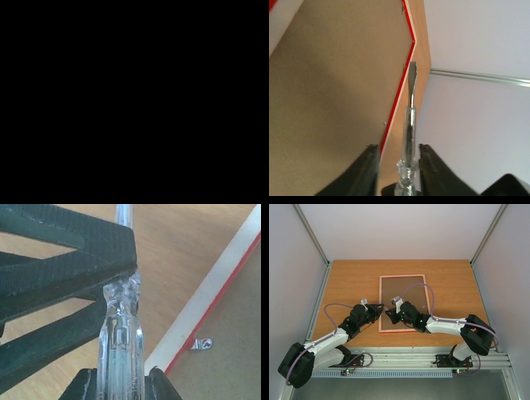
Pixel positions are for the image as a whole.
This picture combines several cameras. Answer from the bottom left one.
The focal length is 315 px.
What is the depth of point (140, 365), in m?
0.09
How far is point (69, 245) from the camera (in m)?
0.10
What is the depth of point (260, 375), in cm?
19.0
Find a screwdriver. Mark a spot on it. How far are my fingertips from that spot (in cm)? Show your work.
Where the fingertips would meet: at (121, 385), depth ≈ 9.5 cm
Screwdriver: at (120, 325), depth ≈ 9.3 cm
Forward = object depth - fingertip depth = 9.3 - 9.5 = -0.2 cm
Right of the fingertips ≈ 0.0 cm
Down from the fingertips ≈ -1.9 cm
Distance = √(forward² + right² + down²) = √((-0.2)² + 0.0² + (-1.9)²) = 1.9 cm
